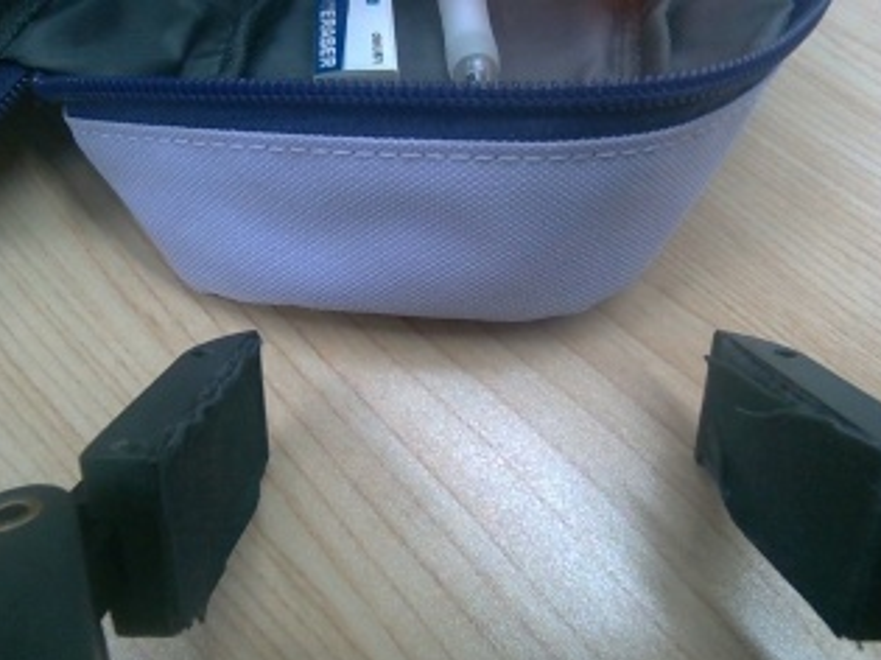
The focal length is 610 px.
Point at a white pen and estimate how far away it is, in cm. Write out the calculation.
Position in the image: (468, 43)
Endpoints: (444, 44), (494, 37)
Apparent size = sqrt((494 - 444)**2 + (44 - 37)**2) = 50 px
Real size ~ 1.1 cm
Distance from the camera = focal length * real size / apparent size = 610 * 1.1 / 50 = 13.4 cm
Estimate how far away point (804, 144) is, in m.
0.139
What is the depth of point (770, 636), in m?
0.089
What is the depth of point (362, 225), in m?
0.095
